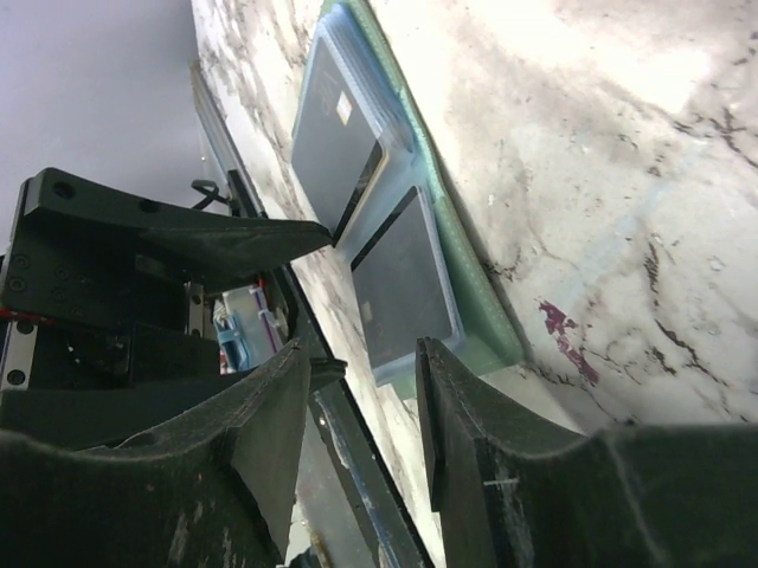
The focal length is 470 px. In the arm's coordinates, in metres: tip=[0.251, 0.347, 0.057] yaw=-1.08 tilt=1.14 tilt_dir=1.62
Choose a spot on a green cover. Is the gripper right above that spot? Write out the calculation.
Green cover: pixel (493, 346)
Spot straight below the gripper: (436, 326)
Offset right in the image: about 0.019 m
Offset up in the image: about 0.000 m
Image right, in the arm's axes = (cos(yaw), sin(yaw)) = (cos(-1.08), sin(-1.08)) = (0.471, -0.882)
Image up, in the arm's axes = (-sin(yaw), cos(yaw)) = (0.882, 0.471)
Move = offset right * image right + offset up * image up = 0.019 * (0.471, -0.882) + 0.000 * (0.882, 0.471) = (0.009, -0.017) m
Target = tip + move = (0.251, 0.347) + (0.009, -0.017) = (0.260, 0.330) m
Length of the move = sqrt(0.009^2 + (-0.017)^2) = 0.019 m
Lined up (within 0.02 m)? 0.019 < 0.02, so yes
